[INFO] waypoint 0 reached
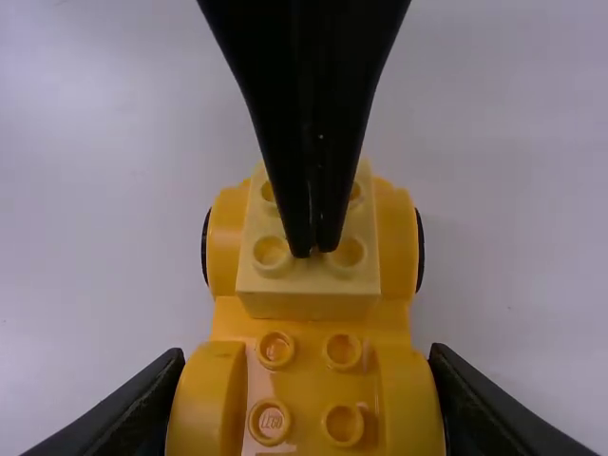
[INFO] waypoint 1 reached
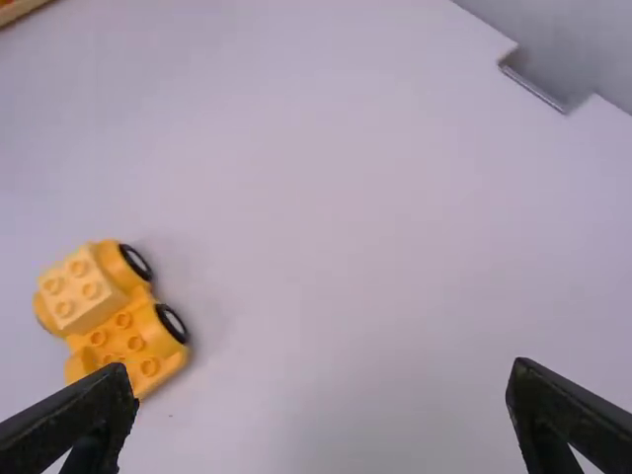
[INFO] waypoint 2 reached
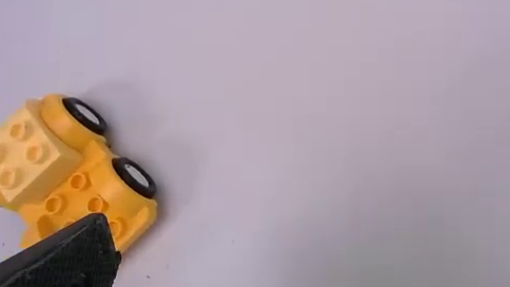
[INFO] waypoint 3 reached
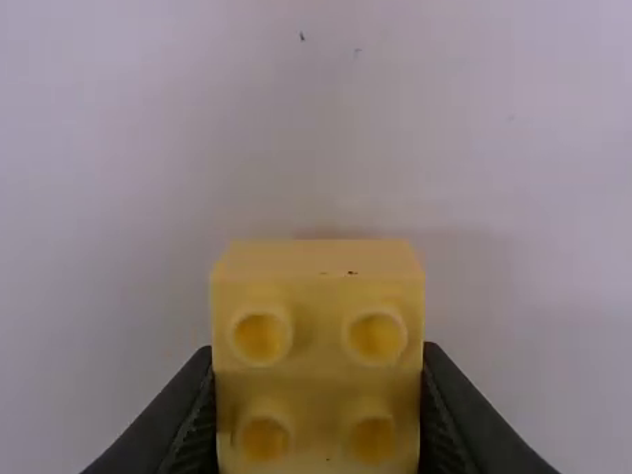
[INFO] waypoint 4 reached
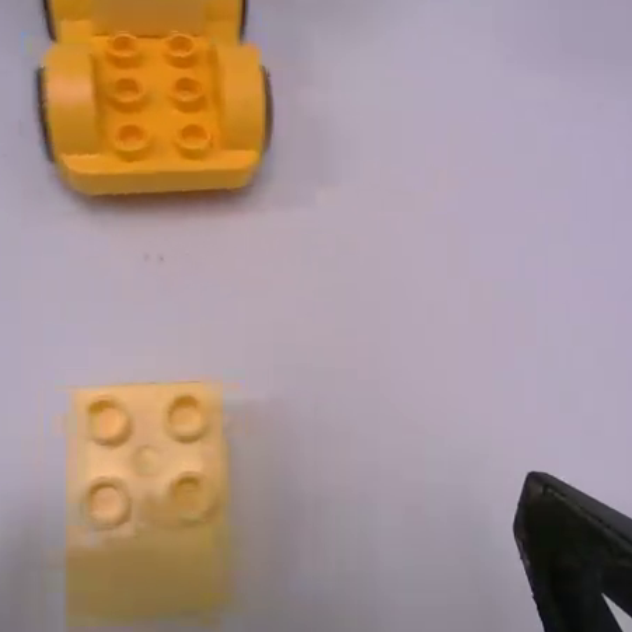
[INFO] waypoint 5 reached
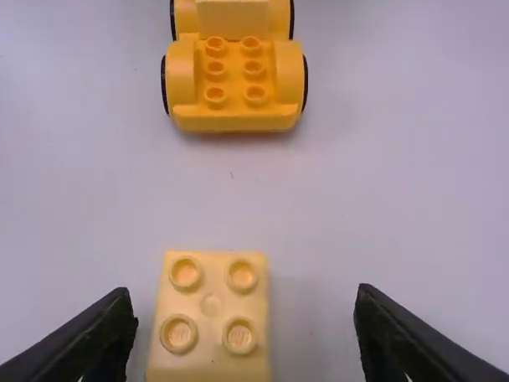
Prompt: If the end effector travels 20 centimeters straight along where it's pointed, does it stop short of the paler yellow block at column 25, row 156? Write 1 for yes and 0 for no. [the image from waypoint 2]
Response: 0

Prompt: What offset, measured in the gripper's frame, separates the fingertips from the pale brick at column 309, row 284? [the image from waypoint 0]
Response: Right: 0.0 centimeters; up: 2.6 centimeters; back: 0.1 centimeters.

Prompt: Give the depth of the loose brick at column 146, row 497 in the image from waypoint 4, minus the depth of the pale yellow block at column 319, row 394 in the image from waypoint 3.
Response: 2.5 centimeters.

